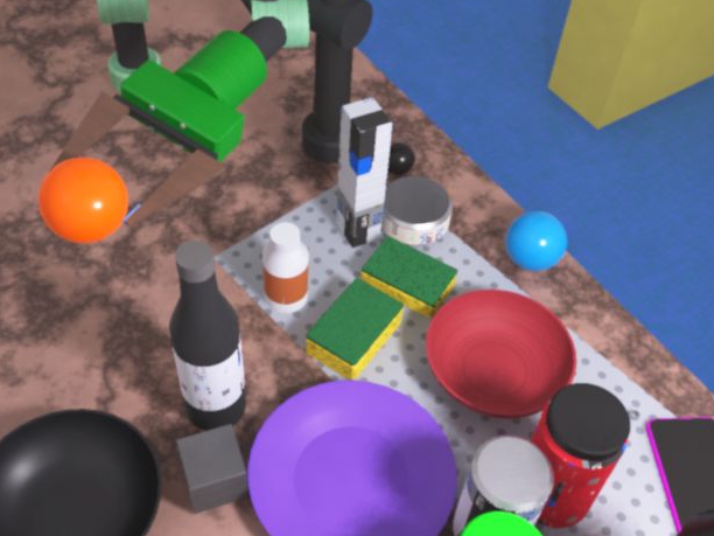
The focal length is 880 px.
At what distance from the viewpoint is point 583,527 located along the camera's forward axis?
31.88 inches

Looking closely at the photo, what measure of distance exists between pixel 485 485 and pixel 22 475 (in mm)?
419

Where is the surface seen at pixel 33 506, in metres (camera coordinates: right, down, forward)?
(-0.292, 0.214, 0.791)

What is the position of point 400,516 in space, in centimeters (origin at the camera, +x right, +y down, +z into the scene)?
(4.0, 22.5, 80.1)

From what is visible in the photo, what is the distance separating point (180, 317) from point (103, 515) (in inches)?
8.08

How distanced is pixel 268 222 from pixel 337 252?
0.302 ft

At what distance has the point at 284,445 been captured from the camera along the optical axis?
834 millimetres

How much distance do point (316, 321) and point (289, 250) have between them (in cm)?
9.9

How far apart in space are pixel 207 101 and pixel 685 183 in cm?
148.9

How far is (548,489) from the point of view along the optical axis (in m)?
0.701

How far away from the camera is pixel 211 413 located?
82.6 centimetres

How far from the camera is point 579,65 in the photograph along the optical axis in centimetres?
206.6

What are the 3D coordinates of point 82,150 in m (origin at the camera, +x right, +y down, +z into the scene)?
(-0.241, -0.103, 0.767)

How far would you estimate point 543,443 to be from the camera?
0.729 meters

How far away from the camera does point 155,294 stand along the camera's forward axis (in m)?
0.952

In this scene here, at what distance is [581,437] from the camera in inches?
27.74

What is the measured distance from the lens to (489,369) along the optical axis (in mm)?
908

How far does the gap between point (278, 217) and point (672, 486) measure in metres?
0.510
